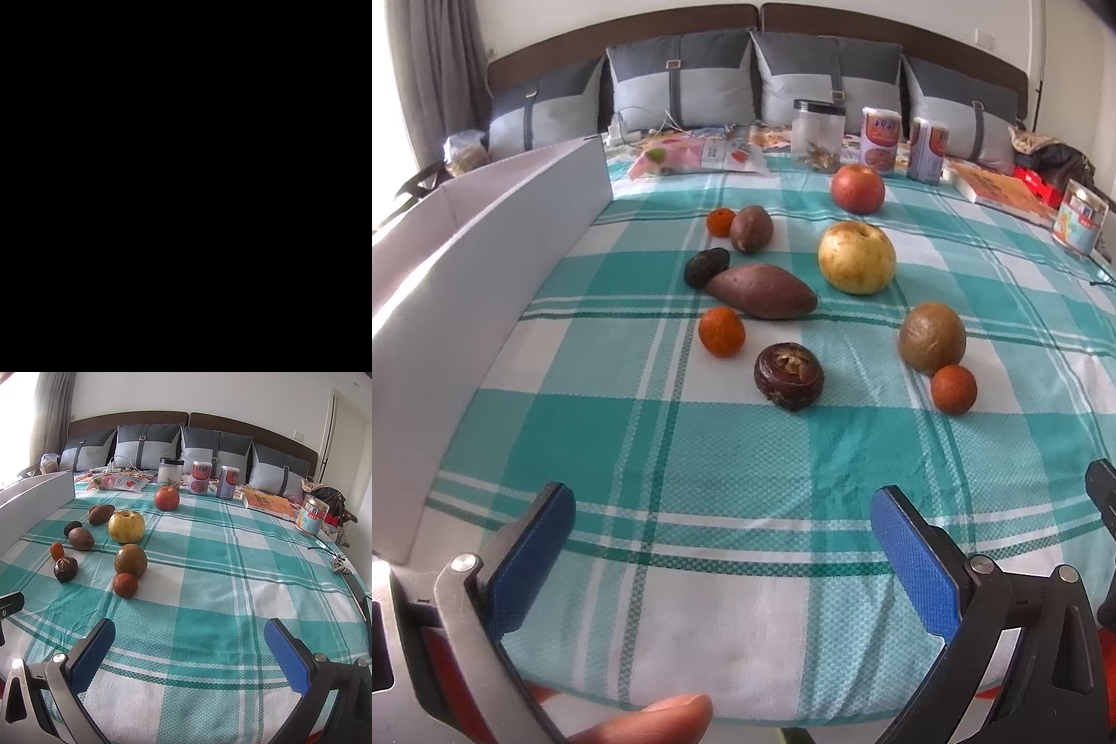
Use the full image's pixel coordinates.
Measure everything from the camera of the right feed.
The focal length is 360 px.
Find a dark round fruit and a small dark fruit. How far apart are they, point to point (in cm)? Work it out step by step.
Dark round fruit: at (788, 376), depth ≈ 19.9 cm
Small dark fruit: at (705, 267), depth ≈ 26.9 cm
Gap across the image ≈ 10.0 cm
Depth gap = 26.9 - 19.9 = 7.0 cm
Distance = √(gap across the image² + depth gap²) = √(10.0² + 7.0²) = 12.2 cm
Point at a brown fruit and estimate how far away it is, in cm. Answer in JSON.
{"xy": [751, 228], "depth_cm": 29.4}
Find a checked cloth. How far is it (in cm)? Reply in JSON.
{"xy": [725, 458], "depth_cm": 19.0}
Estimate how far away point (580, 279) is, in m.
0.309
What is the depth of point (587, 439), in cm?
20.1
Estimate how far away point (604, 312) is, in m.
0.275
